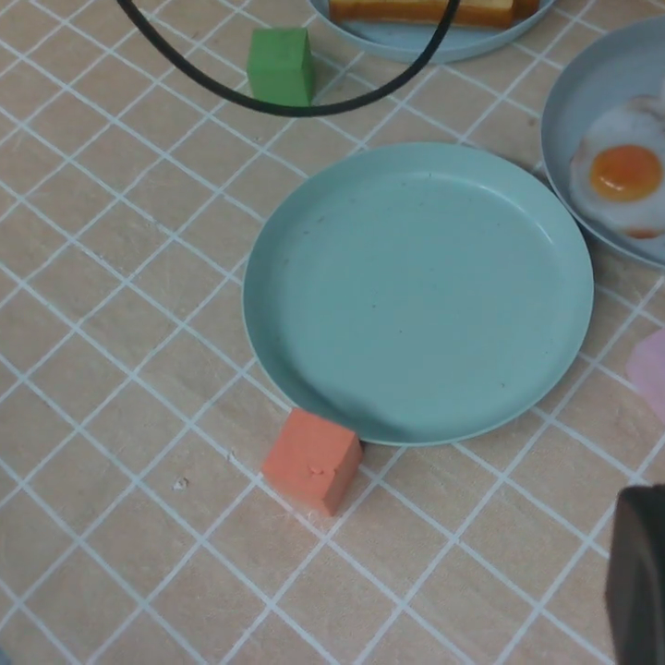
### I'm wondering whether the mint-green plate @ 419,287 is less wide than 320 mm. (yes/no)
Yes

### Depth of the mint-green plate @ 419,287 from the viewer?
Roughly 46.7 cm.

